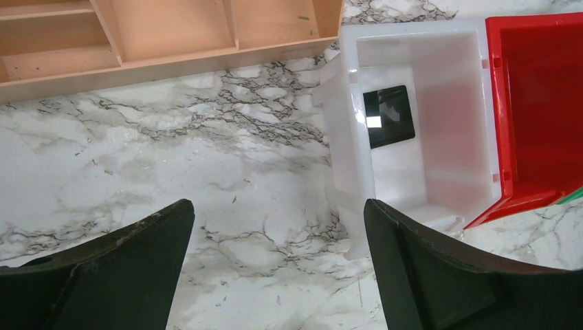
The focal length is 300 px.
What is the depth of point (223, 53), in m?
0.215
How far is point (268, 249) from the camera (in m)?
0.272
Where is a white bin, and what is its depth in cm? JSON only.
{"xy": [432, 173], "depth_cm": 29.5}
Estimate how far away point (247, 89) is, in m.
0.260
